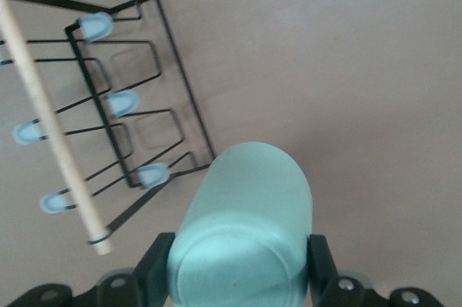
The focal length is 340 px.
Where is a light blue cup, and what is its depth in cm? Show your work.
Location: (238, 276)
Opposite edges: (178, 234), (305, 244)
Size in pixels = sqrt((305 - 178)^2 + (244 - 234)^2) = 127 px
Real size ≈ 5.0 cm
Depth = focal length * real size / size in pixels = 340 * 5.0 / 127 = 13.4 cm
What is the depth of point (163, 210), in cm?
48.3
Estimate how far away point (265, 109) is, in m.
0.432
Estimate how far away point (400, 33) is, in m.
0.393
